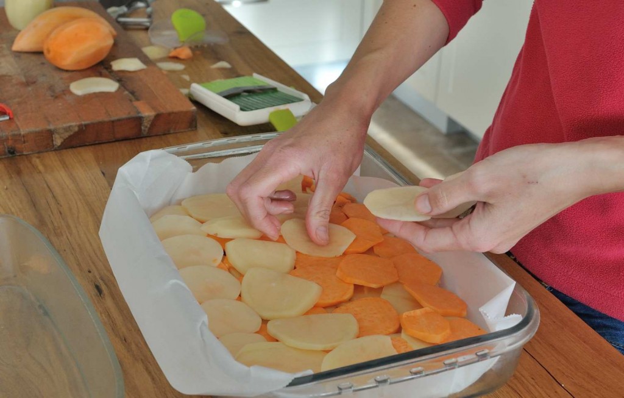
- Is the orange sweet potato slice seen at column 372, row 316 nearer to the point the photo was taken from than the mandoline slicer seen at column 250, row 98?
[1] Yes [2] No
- 1
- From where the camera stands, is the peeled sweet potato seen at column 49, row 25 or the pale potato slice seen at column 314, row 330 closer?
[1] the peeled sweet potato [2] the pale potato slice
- 2
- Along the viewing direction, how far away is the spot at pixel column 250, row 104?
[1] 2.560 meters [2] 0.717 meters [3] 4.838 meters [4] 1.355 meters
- 4
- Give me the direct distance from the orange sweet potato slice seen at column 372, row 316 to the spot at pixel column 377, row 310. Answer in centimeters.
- 0.9 centimeters
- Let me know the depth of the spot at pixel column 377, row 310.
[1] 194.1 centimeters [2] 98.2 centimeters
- 2
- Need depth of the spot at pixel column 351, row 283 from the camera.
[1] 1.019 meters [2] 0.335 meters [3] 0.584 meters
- 1
